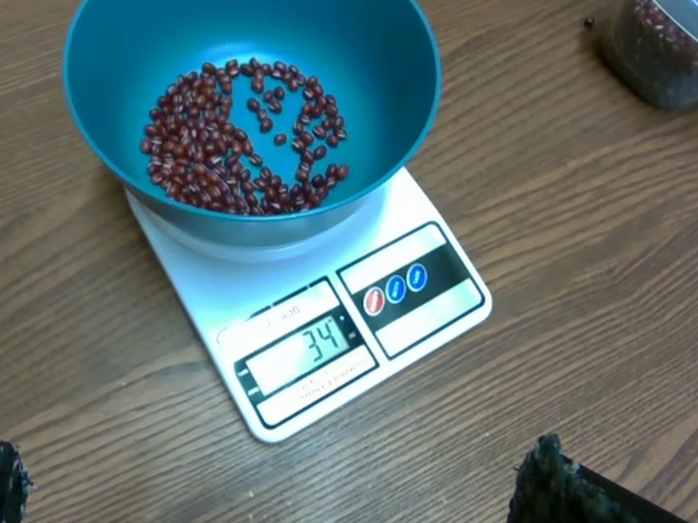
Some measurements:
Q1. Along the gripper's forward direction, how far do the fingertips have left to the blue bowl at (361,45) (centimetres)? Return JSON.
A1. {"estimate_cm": 23.8}

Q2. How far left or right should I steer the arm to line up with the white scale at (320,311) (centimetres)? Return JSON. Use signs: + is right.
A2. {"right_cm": 2.2}

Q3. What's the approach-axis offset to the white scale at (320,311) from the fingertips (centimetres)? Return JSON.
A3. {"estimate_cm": 17.1}

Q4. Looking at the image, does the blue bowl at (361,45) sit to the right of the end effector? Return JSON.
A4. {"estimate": true}

